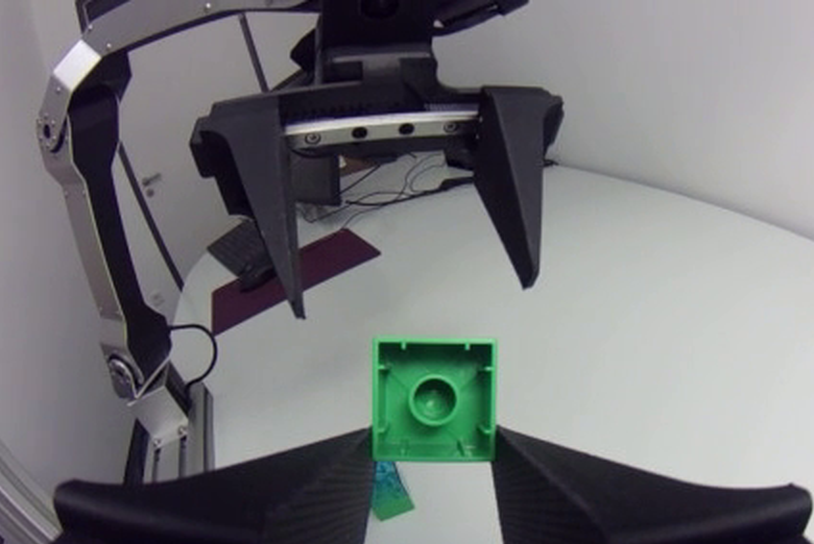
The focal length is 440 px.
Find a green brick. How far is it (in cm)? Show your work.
Pixel: (432, 373)
Edges: (373, 398), (494, 398)
Span in pixels = 494 − 373 = 121 px
Actual span ≈ 3.2 cm
Distance from the camera = focal length × actual span ÷ span in pixels = 440 × 3.2 ÷ 121 = 11.6 cm
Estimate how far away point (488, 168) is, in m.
0.165
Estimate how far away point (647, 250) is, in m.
0.579
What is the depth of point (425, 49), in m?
0.158
